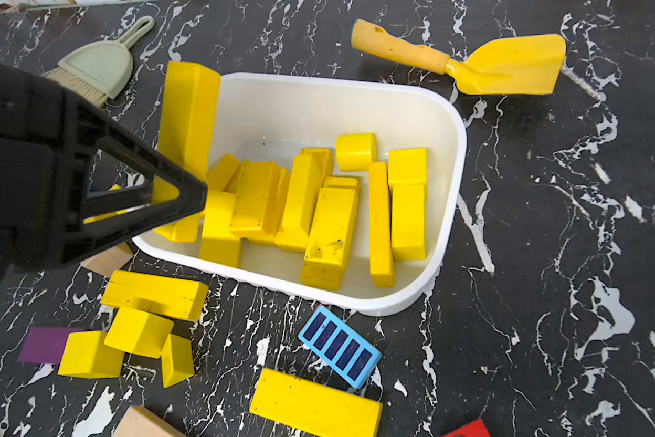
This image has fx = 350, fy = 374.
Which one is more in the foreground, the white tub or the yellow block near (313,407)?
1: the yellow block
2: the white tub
1

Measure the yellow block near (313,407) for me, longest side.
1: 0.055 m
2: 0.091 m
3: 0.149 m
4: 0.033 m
2

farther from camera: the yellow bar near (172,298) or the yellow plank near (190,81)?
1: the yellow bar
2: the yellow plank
1

